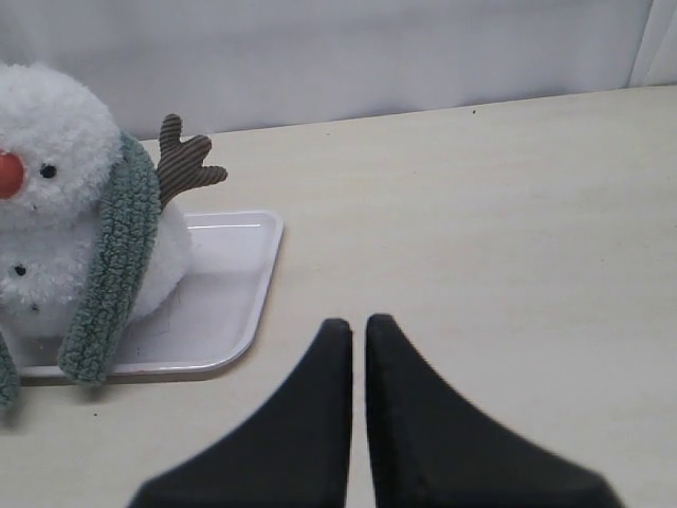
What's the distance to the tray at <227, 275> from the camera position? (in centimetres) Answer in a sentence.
The tray at <227, 275> sits 43.7 centimetres from the camera.

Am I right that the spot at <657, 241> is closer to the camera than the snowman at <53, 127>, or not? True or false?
false

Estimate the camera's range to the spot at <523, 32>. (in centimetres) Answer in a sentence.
Seen from the camera, the spot at <523, 32> lies at a depth of 63.9 centimetres.

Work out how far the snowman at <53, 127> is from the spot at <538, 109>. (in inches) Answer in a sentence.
Measured point to point, the snowman at <53, 127> and the spot at <538, 109> are 21.7 inches apart.

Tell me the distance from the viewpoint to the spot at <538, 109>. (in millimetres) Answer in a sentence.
The estimated depth of the spot at <538, 109> from the camera is 653 millimetres.

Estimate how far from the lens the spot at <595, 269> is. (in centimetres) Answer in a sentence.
The spot at <595, 269> is at a depth of 40.0 centimetres.

